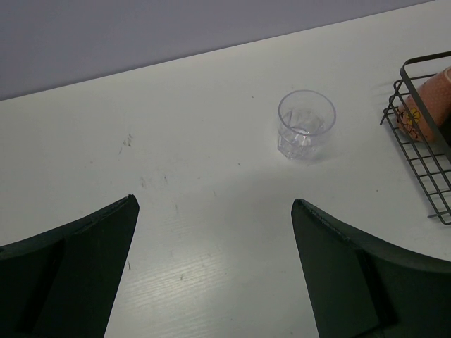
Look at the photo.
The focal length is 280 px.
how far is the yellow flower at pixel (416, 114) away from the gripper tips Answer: Close to 0.413 m.
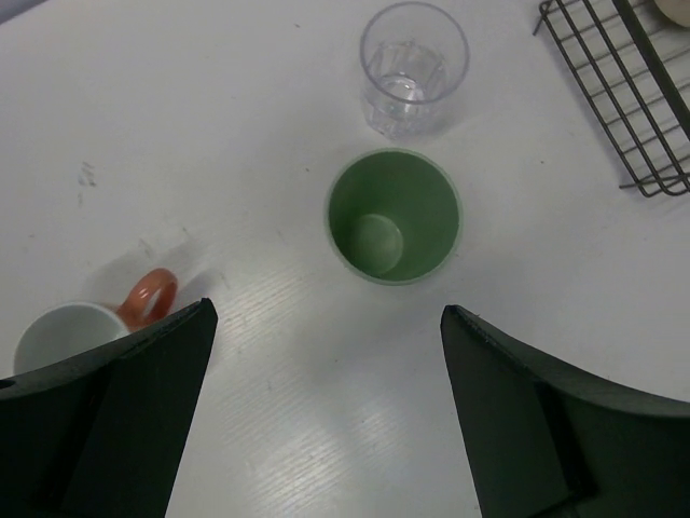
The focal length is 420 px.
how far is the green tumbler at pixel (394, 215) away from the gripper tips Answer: Close to 0.240 m.
